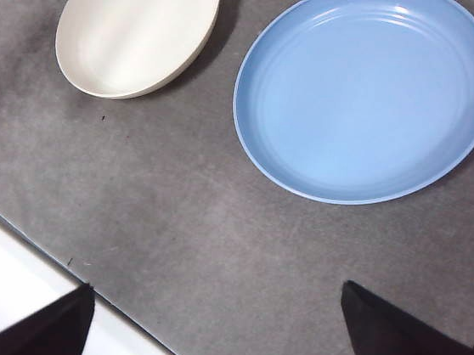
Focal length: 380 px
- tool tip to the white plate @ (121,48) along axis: 36 centimeters
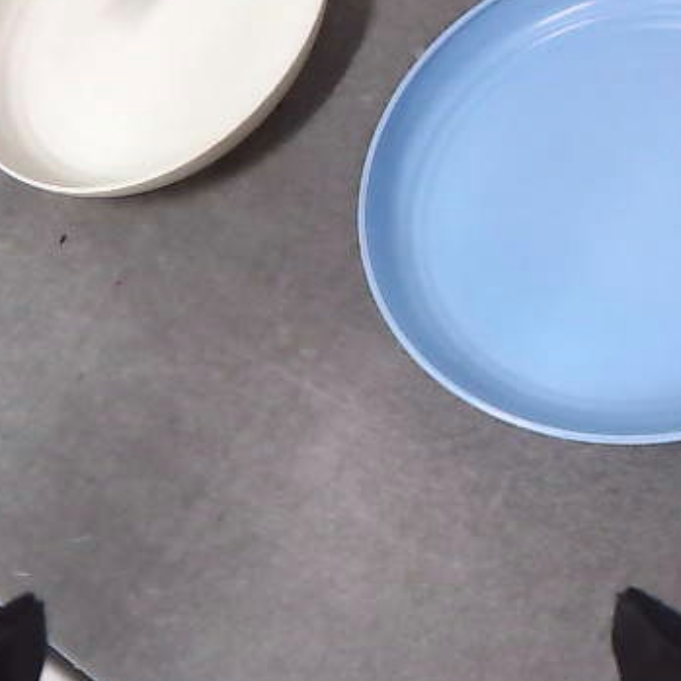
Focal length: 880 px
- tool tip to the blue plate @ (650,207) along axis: 24 centimeters
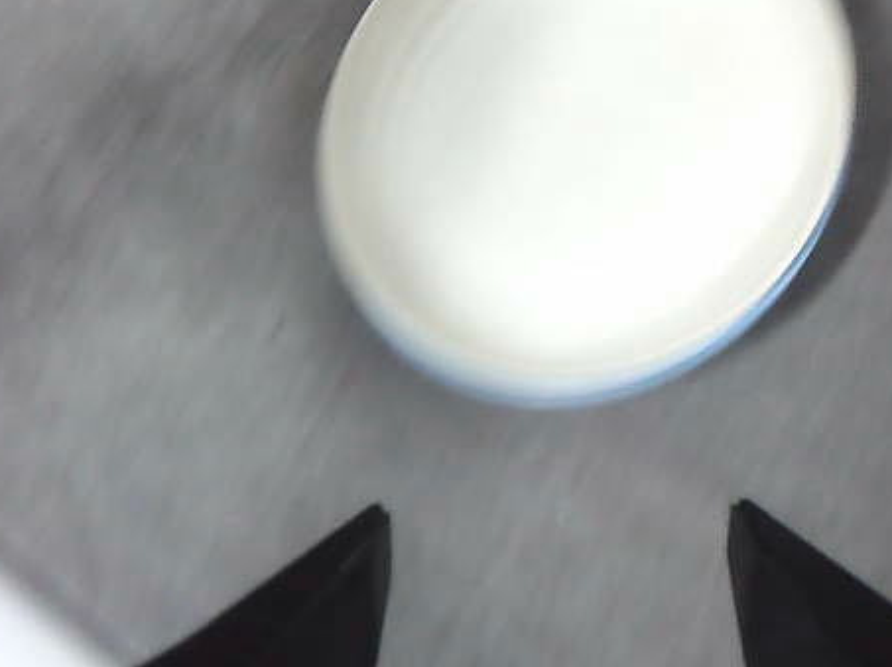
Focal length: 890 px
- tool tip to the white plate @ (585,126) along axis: 25 centimeters
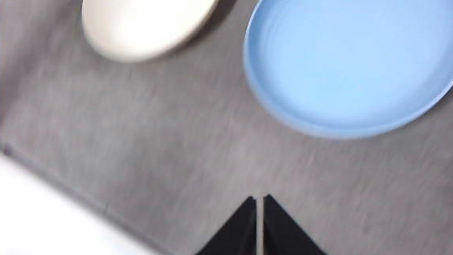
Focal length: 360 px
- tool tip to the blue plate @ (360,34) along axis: 25 centimeters
